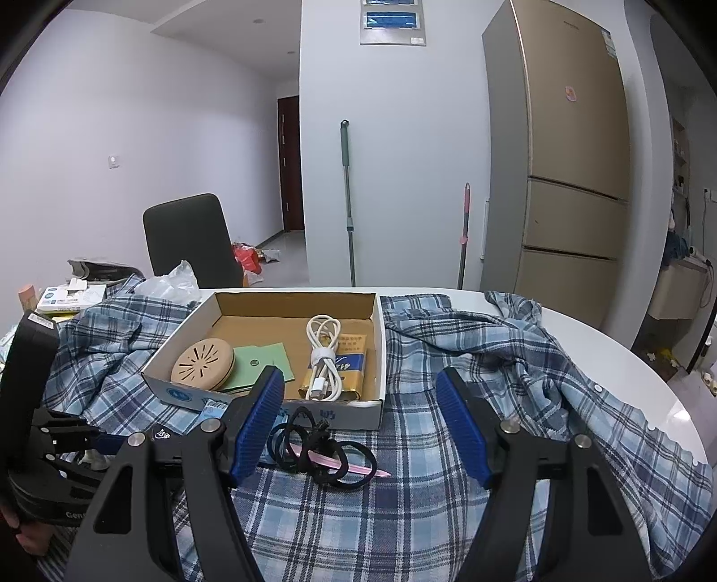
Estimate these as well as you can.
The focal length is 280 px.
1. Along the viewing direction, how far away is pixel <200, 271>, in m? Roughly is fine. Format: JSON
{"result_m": 1.02}
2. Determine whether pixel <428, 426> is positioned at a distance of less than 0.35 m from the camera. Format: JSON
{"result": true}
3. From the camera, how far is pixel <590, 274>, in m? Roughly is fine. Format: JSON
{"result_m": 0.81}
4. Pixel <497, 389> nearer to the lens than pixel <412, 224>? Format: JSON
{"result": true}
